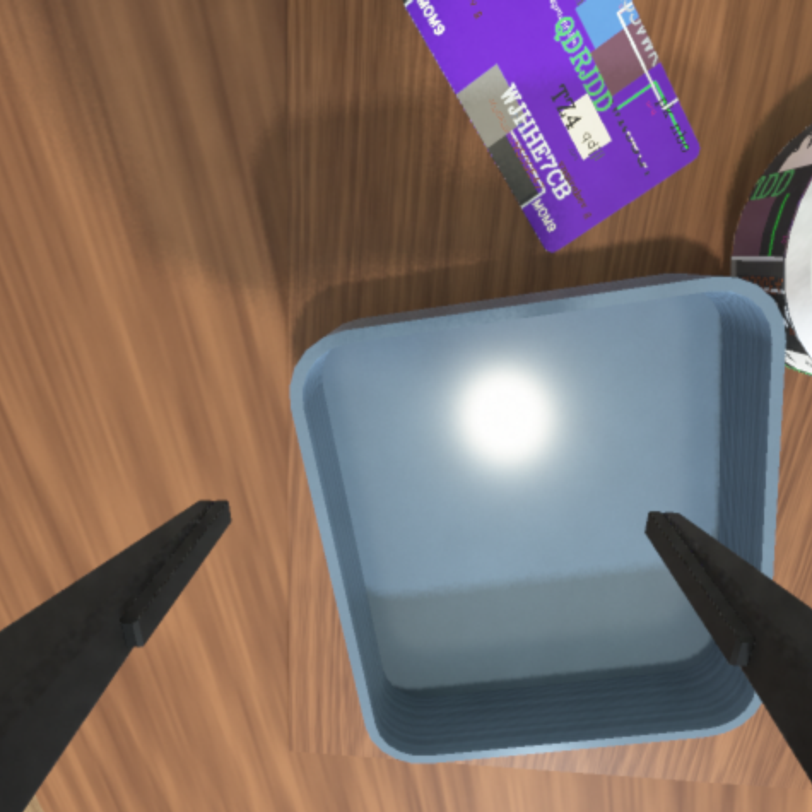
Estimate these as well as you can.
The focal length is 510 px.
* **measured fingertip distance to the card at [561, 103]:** 13.2 cm
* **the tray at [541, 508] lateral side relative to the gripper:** right
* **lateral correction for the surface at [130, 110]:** left
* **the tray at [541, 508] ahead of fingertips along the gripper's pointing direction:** 8.6 cm
